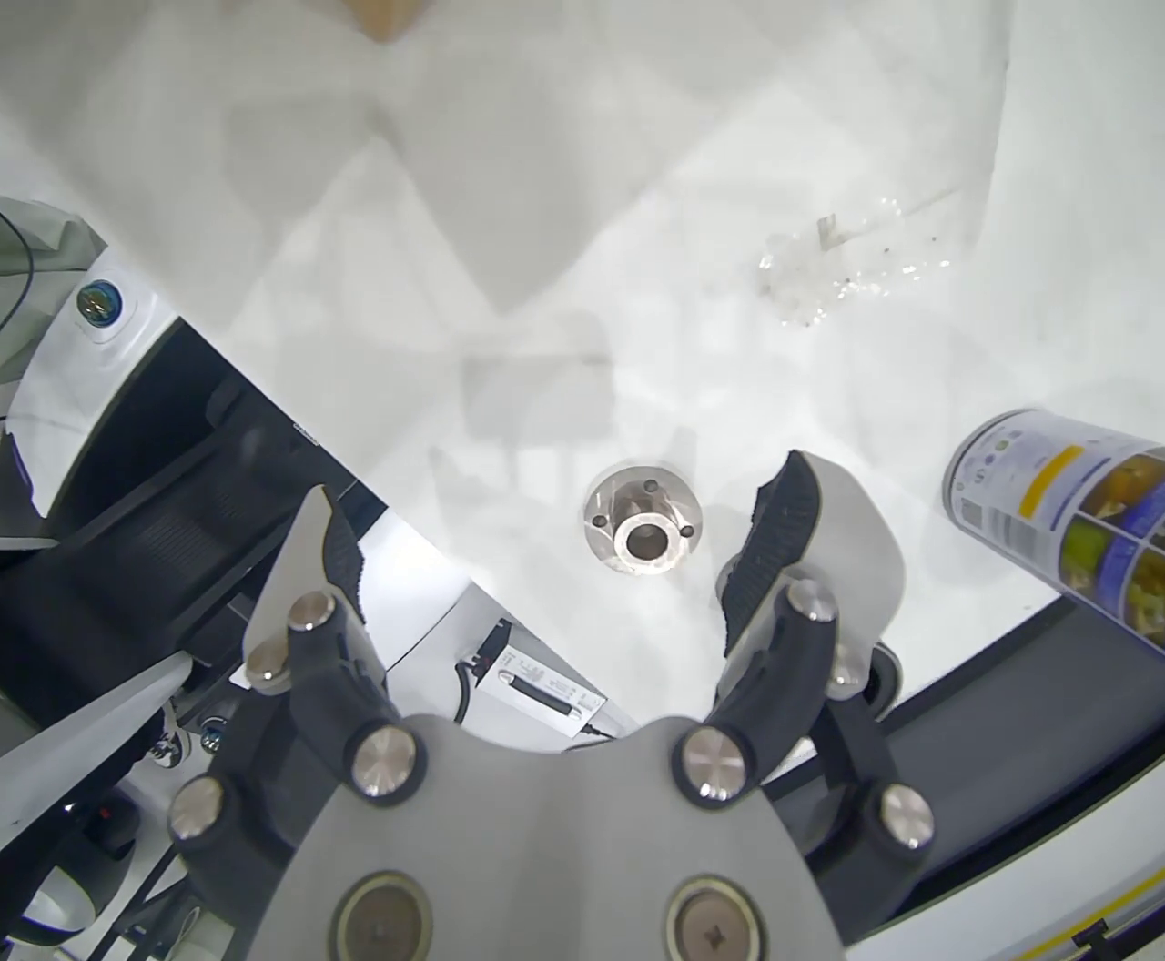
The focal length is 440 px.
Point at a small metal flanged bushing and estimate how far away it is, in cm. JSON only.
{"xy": [641, 519], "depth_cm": 19.6}
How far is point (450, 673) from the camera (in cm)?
98.8
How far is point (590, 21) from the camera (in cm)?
15.5
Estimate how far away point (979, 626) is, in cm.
22.0
